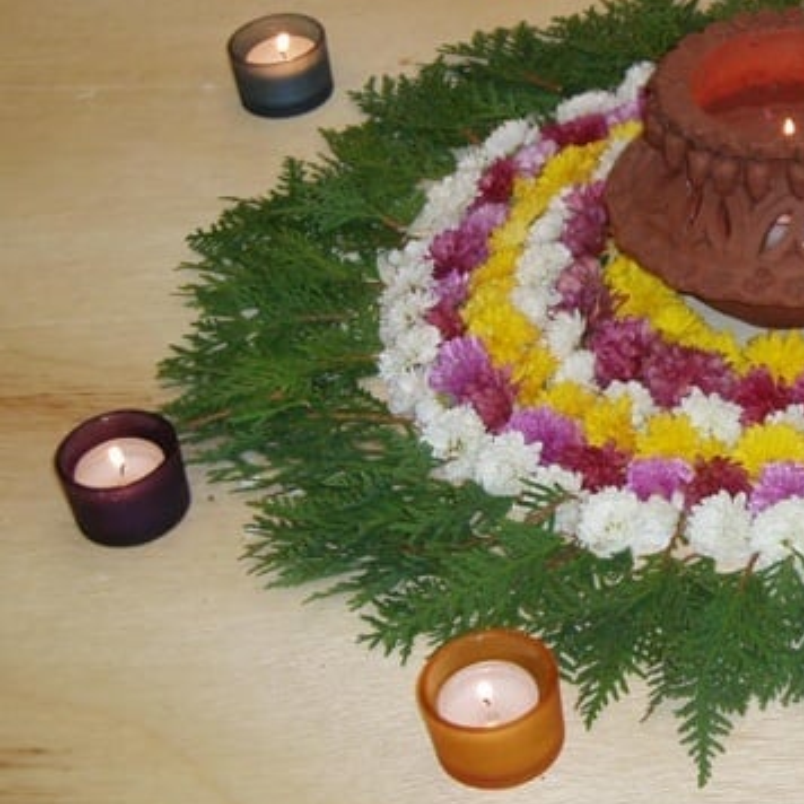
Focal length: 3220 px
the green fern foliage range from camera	1.25 m.
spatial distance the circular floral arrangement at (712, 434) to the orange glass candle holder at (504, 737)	0.18 m.
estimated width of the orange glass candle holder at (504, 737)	0.05 m.
